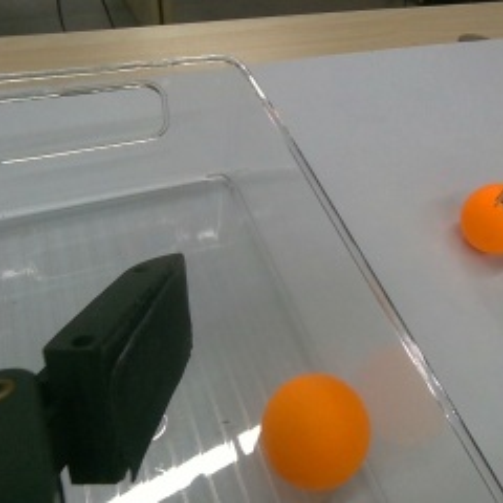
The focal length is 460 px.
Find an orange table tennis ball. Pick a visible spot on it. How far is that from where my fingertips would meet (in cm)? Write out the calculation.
Where the fingertips would meet: pixel (349, 281), depth ≈ 11.4 cm
Orange table tennis ball: pixel (315, 424), depth ≈ 15.9 cm
Ahead = object depth - fingertip depth = 15.9 - 11.4 = 4.5 cm
Right of the fingertips ≈ -0.8 cm
Down from the fingertips ≈ 5.3 cm
Total distance = sqrt(ahead^2 + right^2 + down^2) = sqrt(4.5^2 + (-0.8)^2 + 5.3^2) = 7.0 cm
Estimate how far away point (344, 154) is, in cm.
30.2
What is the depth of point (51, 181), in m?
0.25
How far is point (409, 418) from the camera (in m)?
0.20
